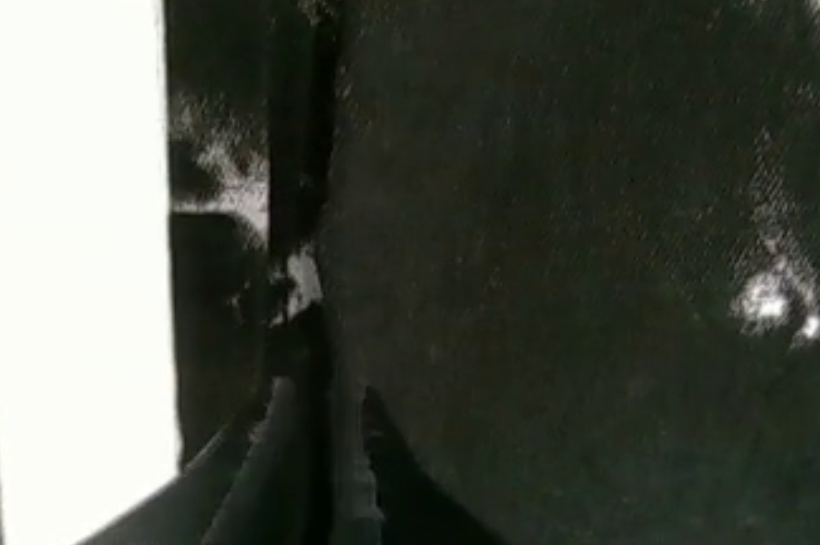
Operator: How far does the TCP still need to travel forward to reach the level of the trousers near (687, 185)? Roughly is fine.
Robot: The trousers near (687, 185): 4 cm.
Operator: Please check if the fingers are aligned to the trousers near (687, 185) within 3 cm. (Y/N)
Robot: N
